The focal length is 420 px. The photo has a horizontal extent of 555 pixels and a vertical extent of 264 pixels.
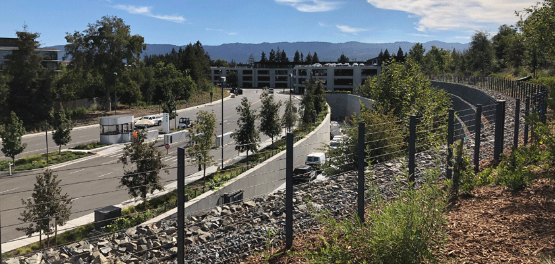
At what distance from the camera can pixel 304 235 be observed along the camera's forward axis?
17.6 ft

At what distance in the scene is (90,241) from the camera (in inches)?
368

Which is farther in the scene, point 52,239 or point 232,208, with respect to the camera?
point 52,239

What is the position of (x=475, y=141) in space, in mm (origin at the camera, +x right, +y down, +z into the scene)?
(3514, 164, 7438)

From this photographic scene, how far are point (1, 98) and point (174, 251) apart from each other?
57357mm

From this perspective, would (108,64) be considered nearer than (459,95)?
No

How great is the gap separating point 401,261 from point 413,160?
2.51 m

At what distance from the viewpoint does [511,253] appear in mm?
4227

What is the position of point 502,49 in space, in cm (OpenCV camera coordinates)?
(3387, -1250, 6309)

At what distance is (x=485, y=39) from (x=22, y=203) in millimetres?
63878

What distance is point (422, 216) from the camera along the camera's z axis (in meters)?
3.80

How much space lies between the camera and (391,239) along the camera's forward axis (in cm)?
363

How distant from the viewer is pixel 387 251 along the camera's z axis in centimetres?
361

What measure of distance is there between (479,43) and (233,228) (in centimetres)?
6426

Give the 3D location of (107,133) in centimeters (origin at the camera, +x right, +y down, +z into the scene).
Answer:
(-1692, 13, 4162)

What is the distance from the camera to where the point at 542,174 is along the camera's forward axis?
5641 mm

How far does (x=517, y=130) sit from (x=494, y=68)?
56011mm

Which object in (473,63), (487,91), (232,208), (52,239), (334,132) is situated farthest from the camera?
(473,63)

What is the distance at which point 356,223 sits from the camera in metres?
4.71

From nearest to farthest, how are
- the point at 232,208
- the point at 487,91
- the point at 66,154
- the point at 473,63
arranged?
the point at 232,208
the point at 487,91
the point at 66,154
the point at 473,63

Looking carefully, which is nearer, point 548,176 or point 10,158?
point 548,176

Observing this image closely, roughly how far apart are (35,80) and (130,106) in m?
20.6

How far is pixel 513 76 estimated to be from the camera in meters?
44.9
